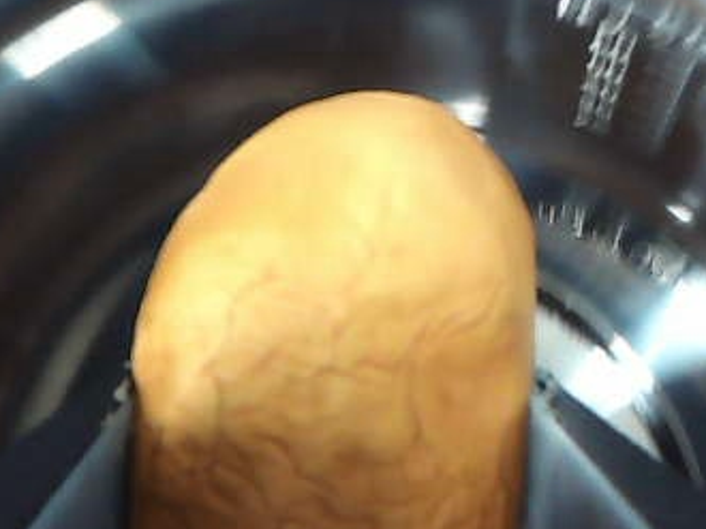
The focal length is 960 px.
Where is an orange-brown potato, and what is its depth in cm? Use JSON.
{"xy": [334, 410], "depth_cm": 10.2}
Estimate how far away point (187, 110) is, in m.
0.191
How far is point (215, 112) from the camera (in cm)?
19.3
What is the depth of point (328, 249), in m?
0.106
